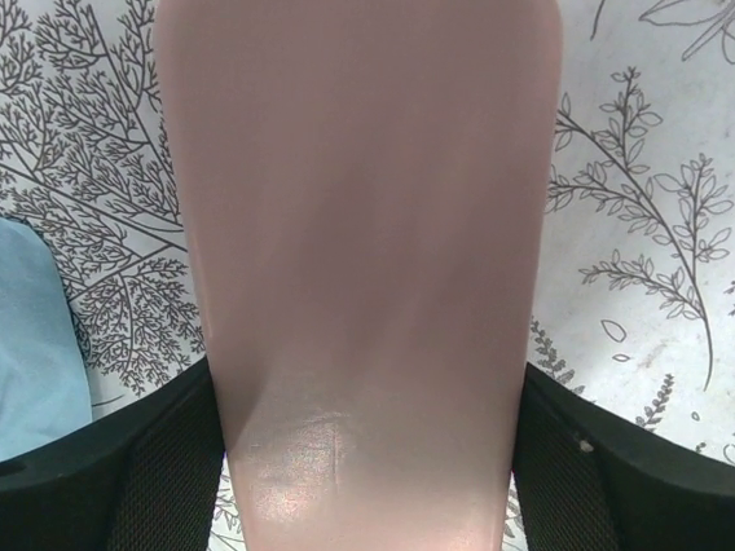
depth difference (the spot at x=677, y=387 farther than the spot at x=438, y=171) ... 5.0 centimeters.
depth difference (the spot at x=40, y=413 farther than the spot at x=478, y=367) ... 4.9 centimeters.
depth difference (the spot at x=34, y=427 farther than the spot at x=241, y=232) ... 6.1 centimeters.
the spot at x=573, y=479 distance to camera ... 9.5 centimeters.
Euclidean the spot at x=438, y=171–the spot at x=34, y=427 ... 14.7 centimeters.
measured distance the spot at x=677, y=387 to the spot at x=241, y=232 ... 12.3 centimeters.
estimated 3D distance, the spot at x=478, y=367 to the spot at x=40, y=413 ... 13.1 centimeters.
